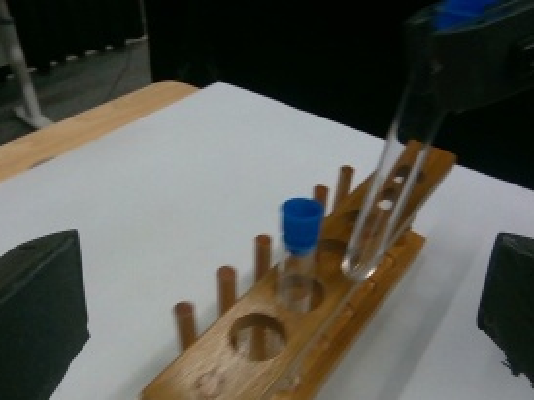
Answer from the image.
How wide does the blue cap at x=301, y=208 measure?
1.4 cm.

